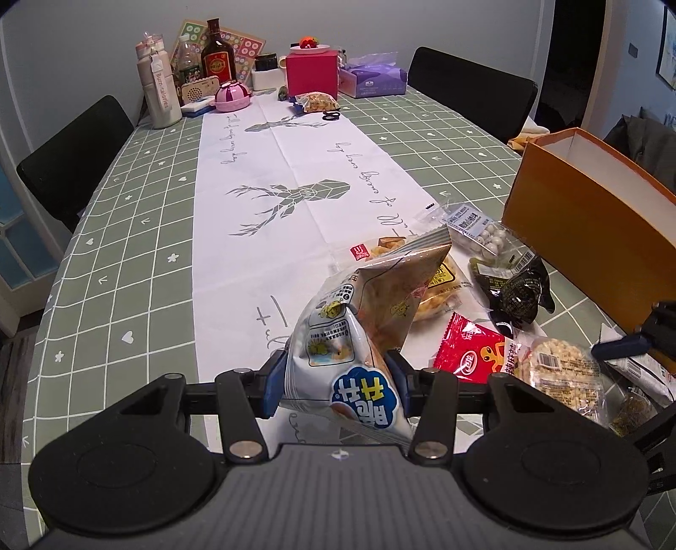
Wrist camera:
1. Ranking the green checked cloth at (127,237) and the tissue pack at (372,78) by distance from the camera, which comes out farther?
The tissue pack.
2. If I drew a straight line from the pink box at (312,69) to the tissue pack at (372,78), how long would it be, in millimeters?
149 millimetres.
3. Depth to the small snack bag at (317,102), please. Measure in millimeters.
585 millimetres.
